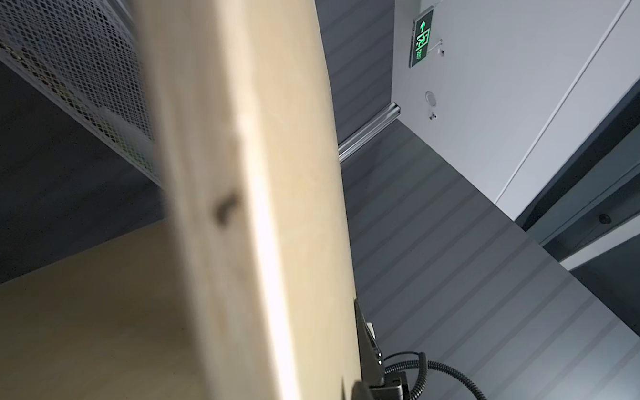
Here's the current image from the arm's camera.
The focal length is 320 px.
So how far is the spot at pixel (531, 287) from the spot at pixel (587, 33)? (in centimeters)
136.6
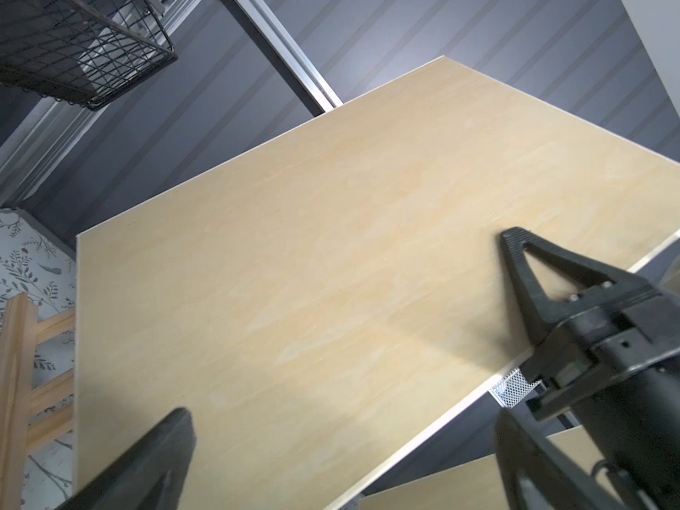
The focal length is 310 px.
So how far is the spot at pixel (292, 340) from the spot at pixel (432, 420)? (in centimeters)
9.1
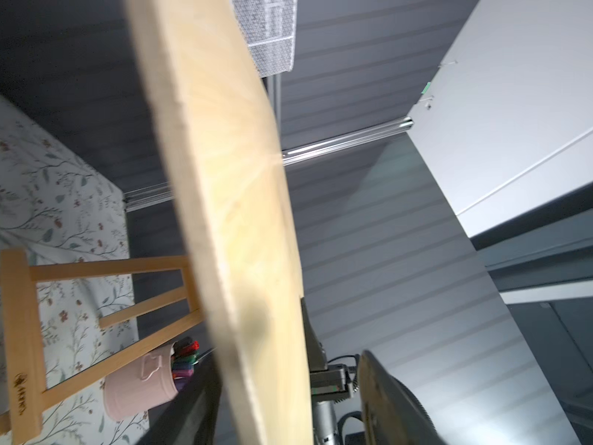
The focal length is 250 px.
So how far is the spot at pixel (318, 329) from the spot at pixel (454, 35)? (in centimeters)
75.7
